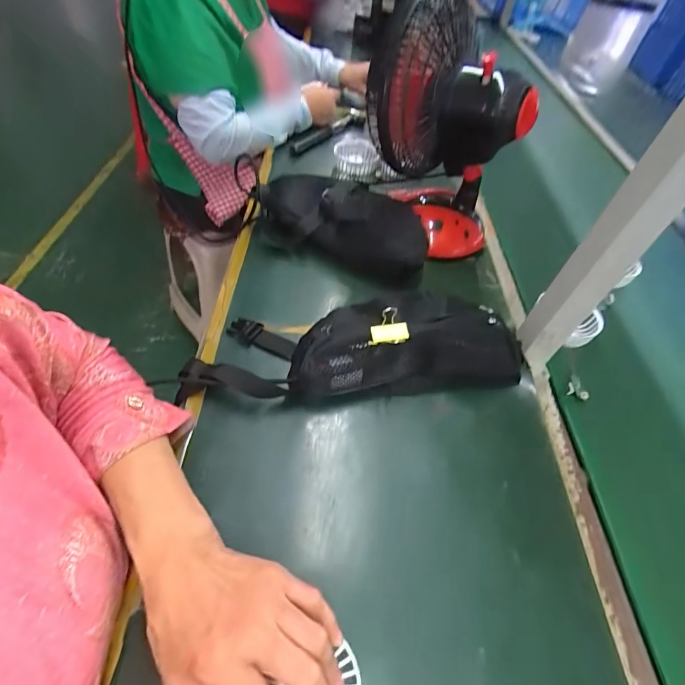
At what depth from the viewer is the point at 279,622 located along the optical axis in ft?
0.842

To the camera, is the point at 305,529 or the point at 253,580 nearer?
the point at 253,580

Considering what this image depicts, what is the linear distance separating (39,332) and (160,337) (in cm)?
123.9

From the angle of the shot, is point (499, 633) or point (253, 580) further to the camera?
point (499, 633)

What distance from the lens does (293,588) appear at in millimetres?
280

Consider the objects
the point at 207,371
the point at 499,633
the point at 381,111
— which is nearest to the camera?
the point at 499,633

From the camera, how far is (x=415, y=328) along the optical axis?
439 mm

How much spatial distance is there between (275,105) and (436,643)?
0.912 m

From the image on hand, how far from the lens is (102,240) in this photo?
1.794 metres

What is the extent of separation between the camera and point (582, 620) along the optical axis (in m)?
0.339

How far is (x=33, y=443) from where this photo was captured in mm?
258

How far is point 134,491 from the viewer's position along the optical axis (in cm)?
30.9

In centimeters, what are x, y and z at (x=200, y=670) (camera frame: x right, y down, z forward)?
(-8.3, 19.2, 23.2)

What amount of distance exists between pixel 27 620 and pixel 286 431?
0.249m

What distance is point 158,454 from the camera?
33.1 centimetres

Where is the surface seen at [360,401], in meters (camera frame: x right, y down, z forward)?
(0.020, 0.067, 0.452)

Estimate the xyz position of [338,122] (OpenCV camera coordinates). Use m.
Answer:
(-0.009, -0.502, 0.905)

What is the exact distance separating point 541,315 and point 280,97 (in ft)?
2.183

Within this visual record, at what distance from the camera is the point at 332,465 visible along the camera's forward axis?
40.1 cm

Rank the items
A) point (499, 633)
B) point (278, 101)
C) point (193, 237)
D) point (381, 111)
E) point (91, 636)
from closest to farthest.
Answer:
point (91, 636) < point (499, 633) < point (381, 111) < point (278, 101) < point (193, 237)

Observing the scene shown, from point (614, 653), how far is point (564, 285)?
337 millimetres

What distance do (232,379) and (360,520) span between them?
193mm

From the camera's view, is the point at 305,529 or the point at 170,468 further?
the point at 305,529
